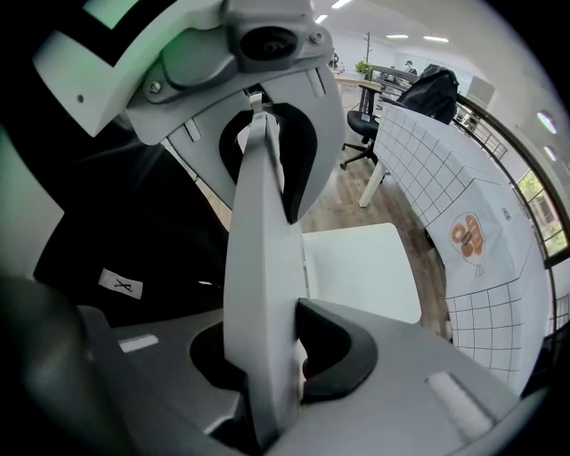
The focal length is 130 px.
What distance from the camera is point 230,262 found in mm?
56

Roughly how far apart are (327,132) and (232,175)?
6.2 centimetres

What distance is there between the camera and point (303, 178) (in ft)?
0.278

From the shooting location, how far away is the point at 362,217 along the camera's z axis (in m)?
0.940

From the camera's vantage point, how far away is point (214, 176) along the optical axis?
0.243 ft

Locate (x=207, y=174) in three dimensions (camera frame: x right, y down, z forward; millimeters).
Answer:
(-48, -35, 72)

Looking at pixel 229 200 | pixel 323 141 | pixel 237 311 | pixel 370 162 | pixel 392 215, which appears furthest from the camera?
pixel 370 162

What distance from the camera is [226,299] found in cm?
4.9

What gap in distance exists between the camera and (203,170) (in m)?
0.069

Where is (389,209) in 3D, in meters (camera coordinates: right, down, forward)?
(0.862, -0.175, 0.941)

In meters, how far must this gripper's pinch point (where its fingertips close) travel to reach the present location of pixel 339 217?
0.964

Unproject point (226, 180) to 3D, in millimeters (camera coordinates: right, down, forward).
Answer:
(-37, -32, 78)

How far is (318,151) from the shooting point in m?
0.072

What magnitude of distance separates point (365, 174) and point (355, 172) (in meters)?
0.099

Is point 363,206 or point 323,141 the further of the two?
point 363,206

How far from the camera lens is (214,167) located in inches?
2.75

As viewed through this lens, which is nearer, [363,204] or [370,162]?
[363,204]

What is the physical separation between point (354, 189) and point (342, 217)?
0.329 meters

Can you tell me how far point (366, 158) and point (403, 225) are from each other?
81.9 cm

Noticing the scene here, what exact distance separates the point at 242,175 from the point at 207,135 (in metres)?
0.034

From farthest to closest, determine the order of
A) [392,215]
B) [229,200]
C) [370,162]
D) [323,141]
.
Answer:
1. [370,162]
2. [392,215]
3. [229,200]
4. [323,141]

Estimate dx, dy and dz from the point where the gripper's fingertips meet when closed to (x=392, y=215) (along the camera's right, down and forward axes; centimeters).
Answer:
(87.5, -18.1, 81.2)

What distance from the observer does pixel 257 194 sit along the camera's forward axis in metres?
0.074

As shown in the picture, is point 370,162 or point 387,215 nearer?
point 387,215

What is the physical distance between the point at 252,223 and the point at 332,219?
975 mm

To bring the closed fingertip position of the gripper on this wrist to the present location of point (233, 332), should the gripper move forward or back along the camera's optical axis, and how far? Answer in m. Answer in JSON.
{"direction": "back", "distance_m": 0.064}

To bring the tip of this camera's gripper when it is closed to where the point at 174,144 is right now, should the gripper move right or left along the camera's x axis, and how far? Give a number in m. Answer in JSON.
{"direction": "left", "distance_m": 0.054}
